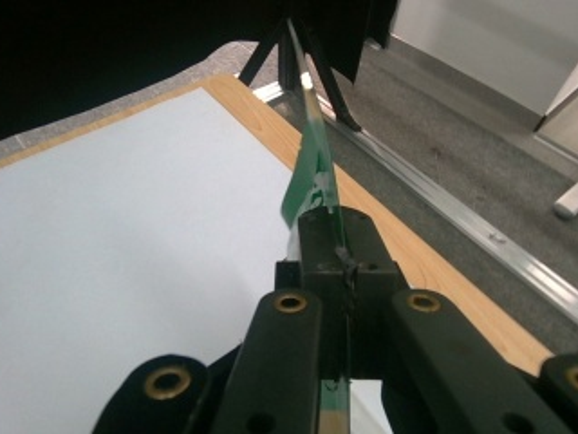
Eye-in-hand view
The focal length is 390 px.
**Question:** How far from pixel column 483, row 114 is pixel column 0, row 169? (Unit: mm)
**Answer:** Roughly 1539 millimetres

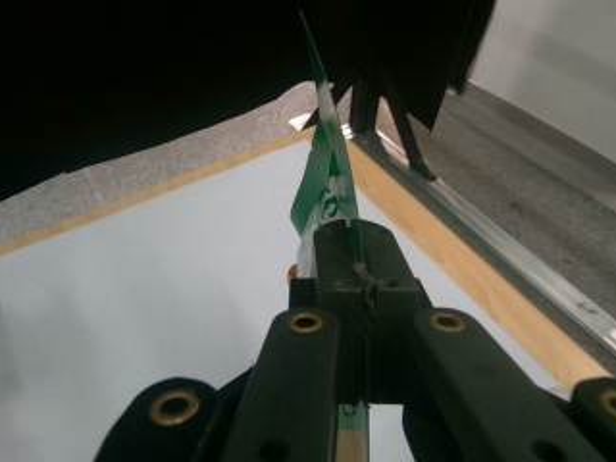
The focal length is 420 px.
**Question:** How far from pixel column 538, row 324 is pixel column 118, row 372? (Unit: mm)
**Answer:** Roughly 400 millimetres

